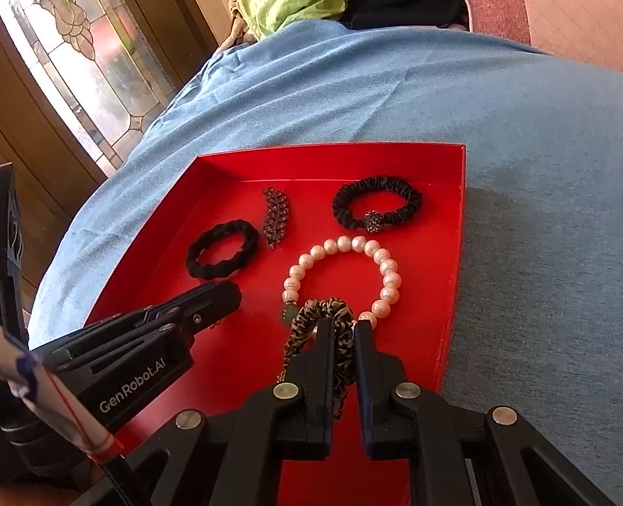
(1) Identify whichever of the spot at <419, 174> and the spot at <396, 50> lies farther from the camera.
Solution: the spot at <396, 50>
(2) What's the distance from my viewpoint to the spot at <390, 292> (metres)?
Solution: 0.159 metres
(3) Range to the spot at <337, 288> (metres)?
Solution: 0.180 metres
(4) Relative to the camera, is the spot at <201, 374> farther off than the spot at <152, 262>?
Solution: no
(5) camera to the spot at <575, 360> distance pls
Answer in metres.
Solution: 0.107 metres
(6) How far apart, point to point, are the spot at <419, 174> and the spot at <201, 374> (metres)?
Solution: 0.194 metres
